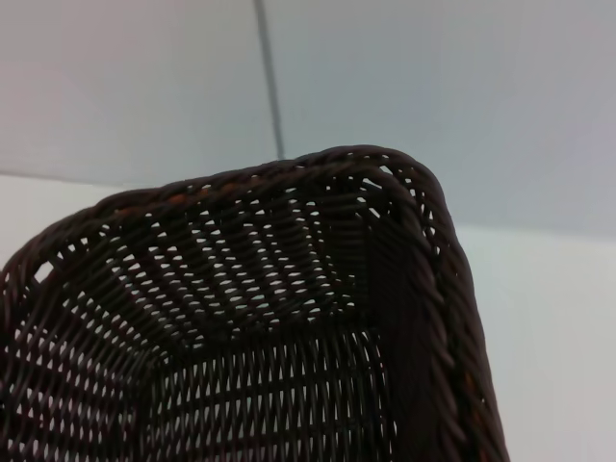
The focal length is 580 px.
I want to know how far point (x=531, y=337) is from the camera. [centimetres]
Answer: 37.0 centimetres.
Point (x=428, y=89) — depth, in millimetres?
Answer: 363 millimetres.
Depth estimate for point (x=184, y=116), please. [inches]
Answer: 16.6 inches.
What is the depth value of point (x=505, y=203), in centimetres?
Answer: 41.3 centimetres.
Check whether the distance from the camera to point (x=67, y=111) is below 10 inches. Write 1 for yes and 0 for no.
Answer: 0
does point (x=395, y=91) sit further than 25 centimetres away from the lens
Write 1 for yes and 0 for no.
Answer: 1
